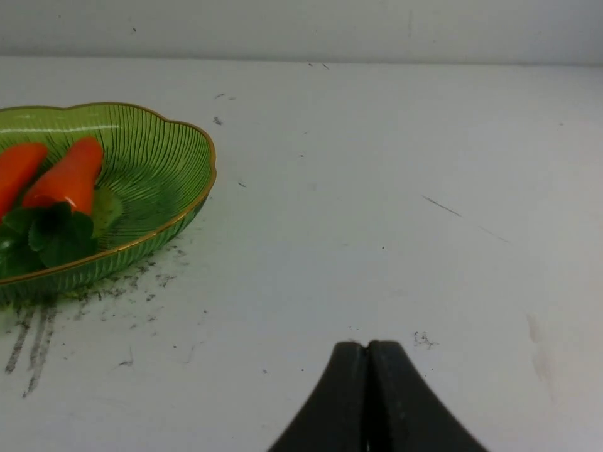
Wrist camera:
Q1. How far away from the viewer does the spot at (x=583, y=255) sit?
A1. It's about 0.40 metres away.

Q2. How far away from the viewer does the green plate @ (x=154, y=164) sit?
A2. It's about 0.48 metres away.

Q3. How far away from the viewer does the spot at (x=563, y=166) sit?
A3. It's about 0.50 metres away.

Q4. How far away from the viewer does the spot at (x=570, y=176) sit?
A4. It's about 0.49 metres away.

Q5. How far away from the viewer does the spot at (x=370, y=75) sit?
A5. It's about 0.69 metres away.

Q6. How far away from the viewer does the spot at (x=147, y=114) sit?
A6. It's about 0.49 metres away.

